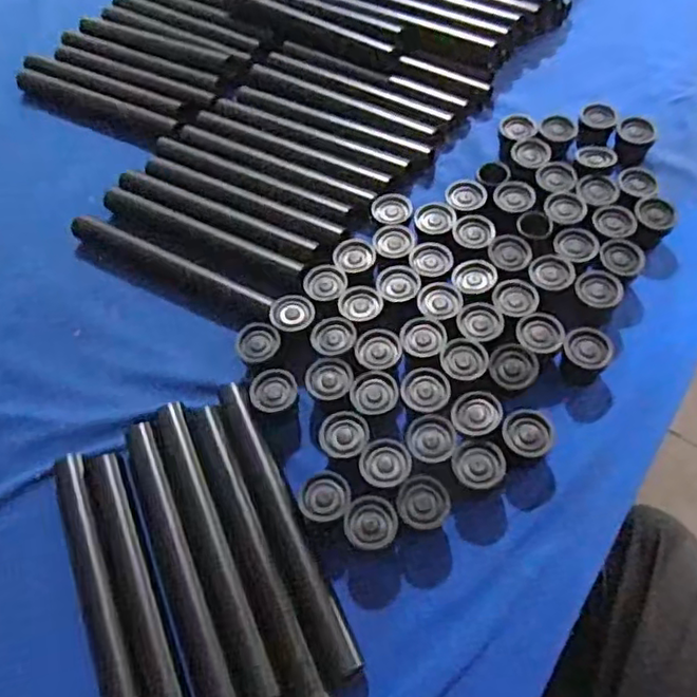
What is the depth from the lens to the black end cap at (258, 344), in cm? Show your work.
Opposite edges: (236, 344), (281, 344)
Real size across the line of sight ≈ 3.6 cm
Size in the image = 281 - 236 = 45 px
Focal length ≈ 650 px
Depth = focal length * real size / size in the image = 650 * 3.6 / 45 = 52.0 cm
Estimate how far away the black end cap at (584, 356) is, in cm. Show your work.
Opposite edges: (586, 326), (586, 385)
Real size across the line of sight ≈ 4.5 cm
Size in the image = 385 - 326 = 59 px
Depth = focal length * real size / size in the image = 650 * 4.5 / 59 = 49.6 cm
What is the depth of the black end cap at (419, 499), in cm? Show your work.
Opposite edges: (422, 474), (422, 531)
Real size across the line of sight ≈ 3.9 cm
Size in the image = 531 - 474 = 57 px
Depth = focal length * real size / size in the image = 650 * 3.9 / 57 = 44.5 cm
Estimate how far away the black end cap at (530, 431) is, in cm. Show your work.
Opposite edges: (500, 433), (553, 433)
Real size across the line of sight ≈ 3.8 cm
Size in the image = 553 - 500 = 53 px
Depth = focal length * real size / size in the image = 650 * 3.8 / 53 = 46.6 cm
